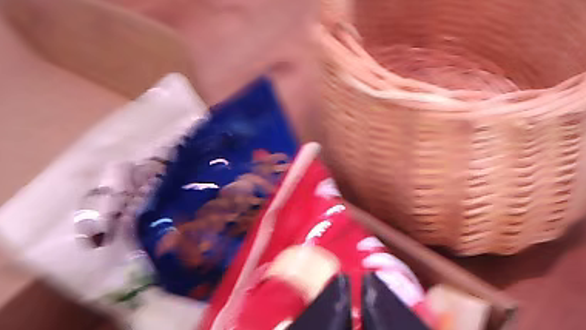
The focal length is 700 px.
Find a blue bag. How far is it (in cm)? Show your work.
Pixel: (212, 190)
Opposite edges: (157, 281), (274, 89)
Size in the image = √((274 - 157)² + (281 - 89)²) = 225 px
Physical size ≈ 11.5 cm
Distance = focal length × physical size / size in the image = 700 × 11.5 / 225 = 35.8 cm
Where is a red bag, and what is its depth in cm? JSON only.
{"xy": [290, 281], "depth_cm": 29.0}
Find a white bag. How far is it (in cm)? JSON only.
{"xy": [91, 199], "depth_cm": 36.5}
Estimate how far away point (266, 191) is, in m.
0.346
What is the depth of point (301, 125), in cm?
54.1
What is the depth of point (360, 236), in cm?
30.8
